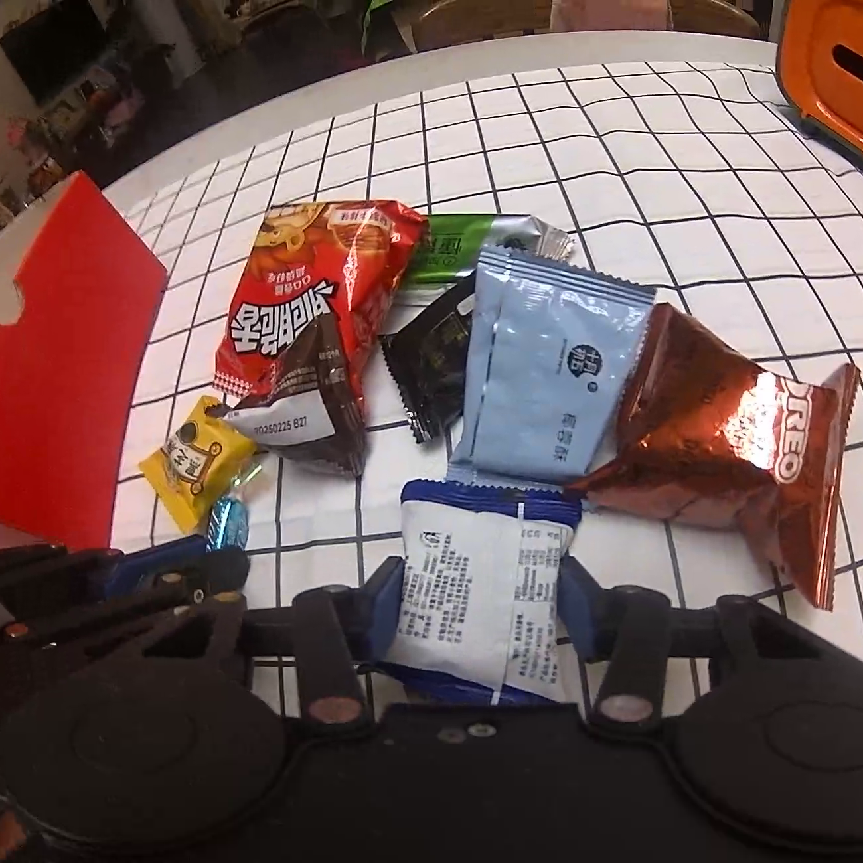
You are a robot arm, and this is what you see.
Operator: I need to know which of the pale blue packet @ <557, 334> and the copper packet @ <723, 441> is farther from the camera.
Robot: The pale blue packet is the farther one.
